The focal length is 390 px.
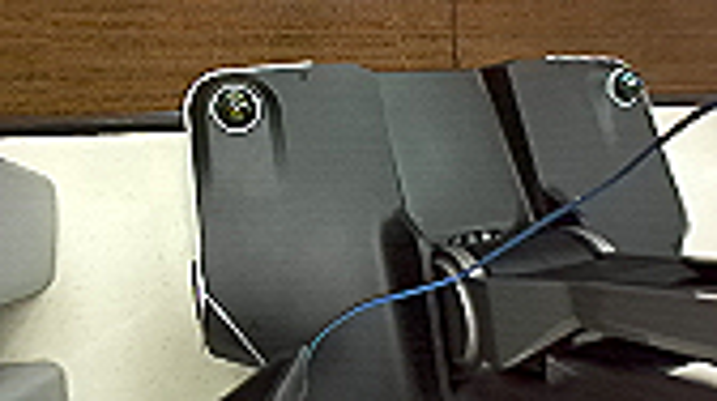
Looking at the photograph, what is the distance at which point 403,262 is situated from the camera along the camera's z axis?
43.2 cm

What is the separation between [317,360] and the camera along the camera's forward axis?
0.40 metres

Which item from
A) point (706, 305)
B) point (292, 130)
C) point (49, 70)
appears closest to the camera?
point (706, 305)

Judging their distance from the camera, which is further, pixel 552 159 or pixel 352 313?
pixel 552 159

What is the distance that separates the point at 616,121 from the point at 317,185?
45.4 centimetres

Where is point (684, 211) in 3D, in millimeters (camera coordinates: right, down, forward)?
(476, 15, 564)

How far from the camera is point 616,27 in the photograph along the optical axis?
113.4cm

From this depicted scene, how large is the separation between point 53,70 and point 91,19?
0.512 ft

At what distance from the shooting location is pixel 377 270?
1.398ft

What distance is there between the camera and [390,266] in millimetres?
429

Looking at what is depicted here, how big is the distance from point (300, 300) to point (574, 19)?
3.682ft

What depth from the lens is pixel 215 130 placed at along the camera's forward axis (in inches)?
16.89

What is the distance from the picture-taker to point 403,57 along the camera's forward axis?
91.2 cm

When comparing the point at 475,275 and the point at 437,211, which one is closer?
the point at 475,275

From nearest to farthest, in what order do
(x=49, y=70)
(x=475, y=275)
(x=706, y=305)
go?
(x=706, y=305) → (x=475, y=275) → (x=49, y=70)

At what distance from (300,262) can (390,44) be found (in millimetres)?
676

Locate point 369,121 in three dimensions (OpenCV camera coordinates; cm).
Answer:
(1.3, -9.6, 46.9)

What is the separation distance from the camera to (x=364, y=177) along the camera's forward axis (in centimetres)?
45.2

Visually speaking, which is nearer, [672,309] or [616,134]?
[672,309]

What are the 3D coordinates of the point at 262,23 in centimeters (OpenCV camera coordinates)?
(-21.1, -39.2, 85.3)

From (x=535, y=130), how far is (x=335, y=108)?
0.911ft

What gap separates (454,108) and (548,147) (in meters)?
0.14

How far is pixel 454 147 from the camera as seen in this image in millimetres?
526
